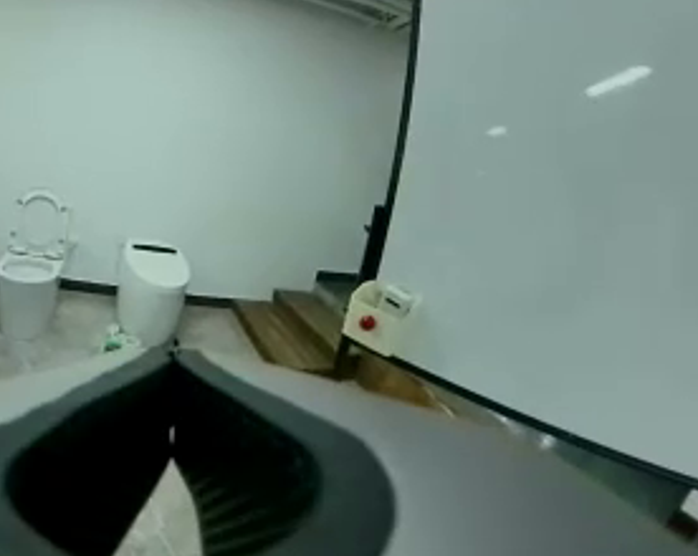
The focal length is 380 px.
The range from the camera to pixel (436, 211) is 0.85 m.
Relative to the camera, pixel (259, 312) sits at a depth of 2.94 m.
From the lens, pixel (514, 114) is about 0.75 m away.
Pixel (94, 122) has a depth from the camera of 1.97 m.
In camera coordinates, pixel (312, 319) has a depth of 2.80 m.
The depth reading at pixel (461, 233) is 0.83 m.
